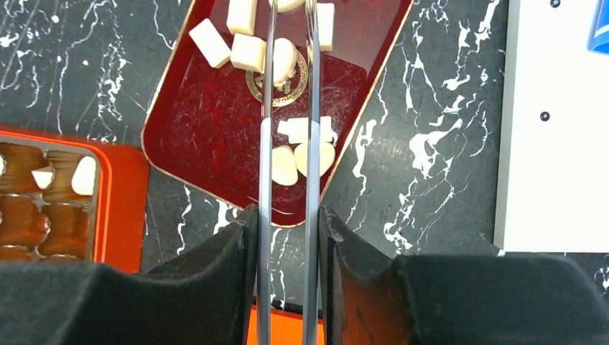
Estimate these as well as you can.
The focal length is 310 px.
**Question:** Measured only along the gripper's pointing direction, how far away from the fingertips is the orange compartmented box at [75, 179]? A rough figure will do. Tell me briefly.
**Answer:** Approx. 8cm.

**Question:** How far past the fingertips, in the pointing direction, is the dark red tray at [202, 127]? A rough figure will do. Tell me briefly.
**Answer:** 14cm from the fingertips.

**Question:** Where's the orange compartmented box at [75, 179] relative to the claw, left or right? Tell me briefly.
**Answer:** Should be left.

**Question:** Sideways adjustment for the dark red tray? A rough figure will do. Tell me briefly.
**Answer:** Just about 8cm left.

